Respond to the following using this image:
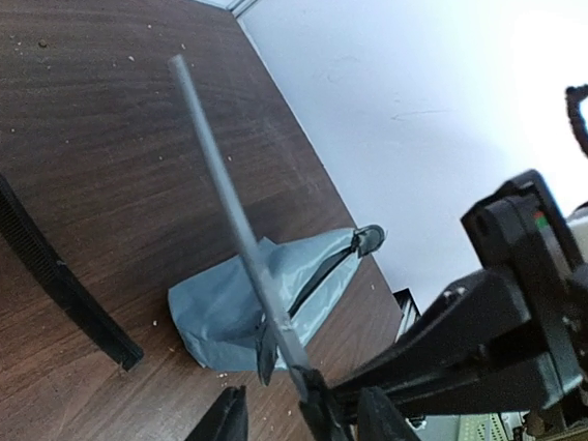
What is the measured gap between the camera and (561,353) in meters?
0.083

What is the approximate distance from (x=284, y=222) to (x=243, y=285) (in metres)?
0.213

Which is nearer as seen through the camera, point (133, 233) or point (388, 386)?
point (388, 386)

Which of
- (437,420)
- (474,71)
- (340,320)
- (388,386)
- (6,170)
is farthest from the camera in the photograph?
(437,420)

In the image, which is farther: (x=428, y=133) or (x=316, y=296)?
(x=428, y=133)

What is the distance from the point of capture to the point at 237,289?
0.812ft

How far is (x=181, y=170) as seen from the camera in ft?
1.129

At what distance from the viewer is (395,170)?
642mm

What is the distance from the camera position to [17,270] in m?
0.178

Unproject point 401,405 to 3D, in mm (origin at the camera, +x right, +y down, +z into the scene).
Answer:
(37, 64, 105)

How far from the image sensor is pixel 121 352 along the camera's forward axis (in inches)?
8.52

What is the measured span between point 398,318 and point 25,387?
1.970 ft

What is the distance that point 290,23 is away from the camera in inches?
25.05

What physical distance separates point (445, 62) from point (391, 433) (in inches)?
25.19

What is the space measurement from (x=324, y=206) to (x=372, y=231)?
20.4cm

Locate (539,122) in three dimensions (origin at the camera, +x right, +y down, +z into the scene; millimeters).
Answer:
(445, -179, 508)

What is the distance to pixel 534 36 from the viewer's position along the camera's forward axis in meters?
0.462

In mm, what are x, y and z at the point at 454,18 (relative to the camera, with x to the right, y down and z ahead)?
(291, -369, 515)

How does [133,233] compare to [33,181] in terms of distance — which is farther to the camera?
[133,233]

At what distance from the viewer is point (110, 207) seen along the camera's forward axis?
0.850 feet

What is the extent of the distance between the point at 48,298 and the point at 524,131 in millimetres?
706

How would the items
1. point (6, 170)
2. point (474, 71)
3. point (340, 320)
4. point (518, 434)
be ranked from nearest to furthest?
point (6, 170)
point (340, 320)
point (474, 71)
point (518, 434)

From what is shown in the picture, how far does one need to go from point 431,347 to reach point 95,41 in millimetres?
406
